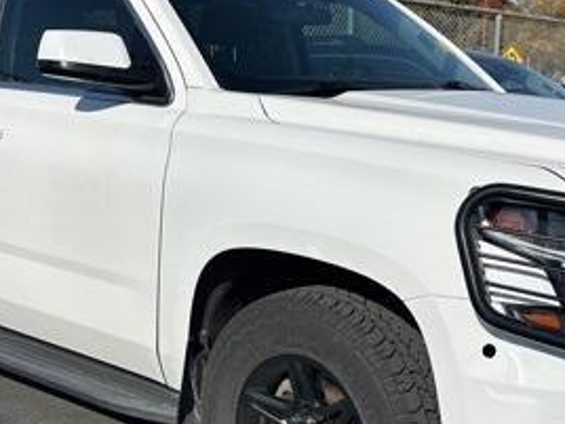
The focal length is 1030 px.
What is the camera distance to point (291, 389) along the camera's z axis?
10.3 ft

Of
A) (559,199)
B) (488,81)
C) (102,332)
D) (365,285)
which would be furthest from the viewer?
(488,81)

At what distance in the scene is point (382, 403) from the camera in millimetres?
2773

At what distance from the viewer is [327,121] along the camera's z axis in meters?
3.11

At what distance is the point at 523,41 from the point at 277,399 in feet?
62.3

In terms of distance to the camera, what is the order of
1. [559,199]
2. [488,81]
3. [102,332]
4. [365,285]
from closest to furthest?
[559,199]
[365,285]
[102,332]
[488,81]

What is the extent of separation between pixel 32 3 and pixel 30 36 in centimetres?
14

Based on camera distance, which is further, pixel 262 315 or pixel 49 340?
pixel 49 340

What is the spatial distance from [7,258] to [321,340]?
161cm

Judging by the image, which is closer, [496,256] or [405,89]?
[496,256]

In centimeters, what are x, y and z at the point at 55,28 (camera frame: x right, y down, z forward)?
(-86, -69, 403)

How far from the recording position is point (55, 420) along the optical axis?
4597mm

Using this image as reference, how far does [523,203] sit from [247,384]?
1163 mm

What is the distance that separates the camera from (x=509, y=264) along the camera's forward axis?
250 cm

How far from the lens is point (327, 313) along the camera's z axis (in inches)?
115

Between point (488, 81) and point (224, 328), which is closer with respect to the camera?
point (224, 328)

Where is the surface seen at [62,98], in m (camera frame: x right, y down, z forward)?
(-0.79, -0.40, 3.78)

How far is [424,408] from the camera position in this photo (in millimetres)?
2729

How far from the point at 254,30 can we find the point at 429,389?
1.66m

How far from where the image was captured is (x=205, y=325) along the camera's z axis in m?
3.38

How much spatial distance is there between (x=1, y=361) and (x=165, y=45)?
140cm

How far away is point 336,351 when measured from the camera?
2878 millimetres

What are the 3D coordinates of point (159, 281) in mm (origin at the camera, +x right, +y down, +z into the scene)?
(-403, 230, 3389)
